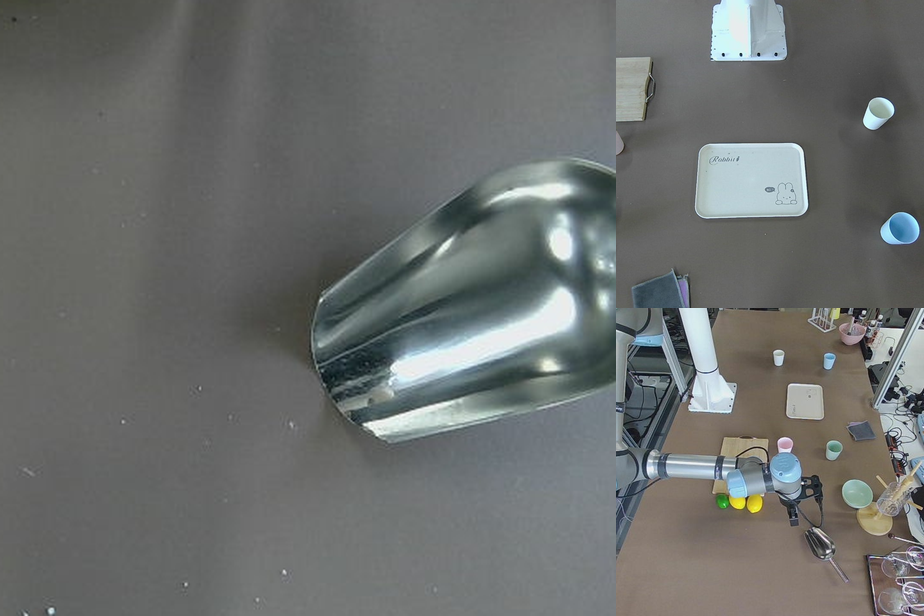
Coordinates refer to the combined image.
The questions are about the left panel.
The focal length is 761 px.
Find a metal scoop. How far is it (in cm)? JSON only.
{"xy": [505, 312], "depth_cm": 31.9}
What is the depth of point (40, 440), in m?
0.34
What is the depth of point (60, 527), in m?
0.34
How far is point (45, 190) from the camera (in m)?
0.36
